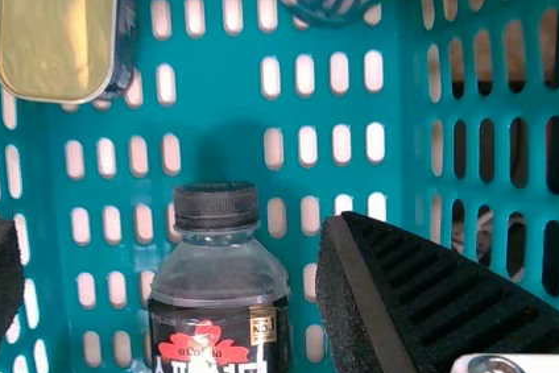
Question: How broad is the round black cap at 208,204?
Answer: roughly 2.1 cm

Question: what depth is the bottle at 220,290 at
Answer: roughly 22.0 cm

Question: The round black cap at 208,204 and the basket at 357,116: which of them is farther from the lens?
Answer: the basket

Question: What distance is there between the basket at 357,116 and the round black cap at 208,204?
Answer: roughly 10.1 cm

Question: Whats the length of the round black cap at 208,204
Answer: roughly 3.7 cm

